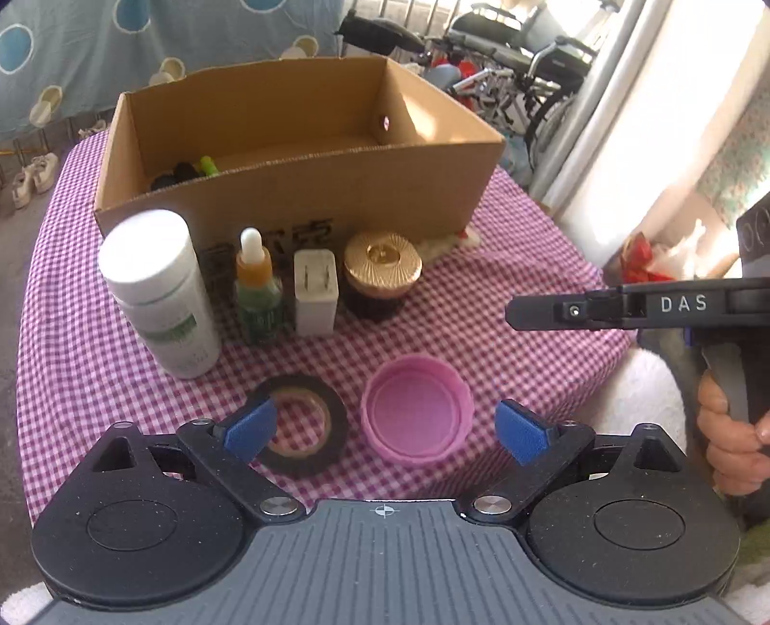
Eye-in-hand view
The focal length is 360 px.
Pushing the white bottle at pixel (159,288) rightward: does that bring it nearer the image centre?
yes
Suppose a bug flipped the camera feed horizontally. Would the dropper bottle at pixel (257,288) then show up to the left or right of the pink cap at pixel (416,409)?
right
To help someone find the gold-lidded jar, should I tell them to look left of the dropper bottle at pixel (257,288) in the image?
no
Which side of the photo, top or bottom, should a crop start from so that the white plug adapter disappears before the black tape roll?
top
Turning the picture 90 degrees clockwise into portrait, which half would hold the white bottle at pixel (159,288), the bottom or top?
top
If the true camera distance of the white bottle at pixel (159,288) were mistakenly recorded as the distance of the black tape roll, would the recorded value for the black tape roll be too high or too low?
too low
